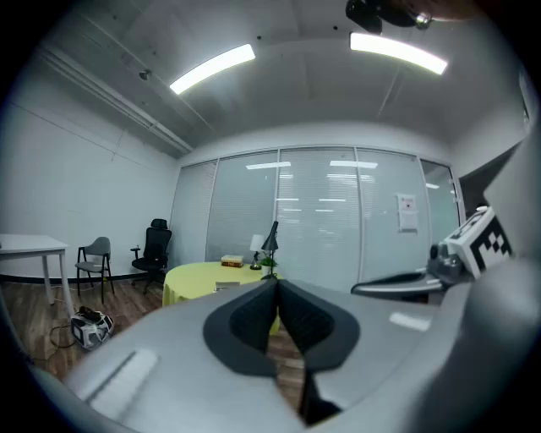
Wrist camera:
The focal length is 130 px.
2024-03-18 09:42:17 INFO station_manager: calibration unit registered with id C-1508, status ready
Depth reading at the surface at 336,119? 1.67 metres
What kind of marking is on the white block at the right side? It has a black-and-white pattern of squares, like a fiducial marker.
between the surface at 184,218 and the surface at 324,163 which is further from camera the surface at 184,218
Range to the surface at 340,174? 1.53 metres
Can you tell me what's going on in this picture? A fisheye view from a gripper shows an office-like room with glass partitions, chairs, a cloth-covered round table and bright ceiling lights.
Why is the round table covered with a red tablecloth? The tablecloth is yellow-green, not red.
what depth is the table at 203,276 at 0.89 metres
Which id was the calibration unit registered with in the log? The calibration unit was registered with id C-1508.
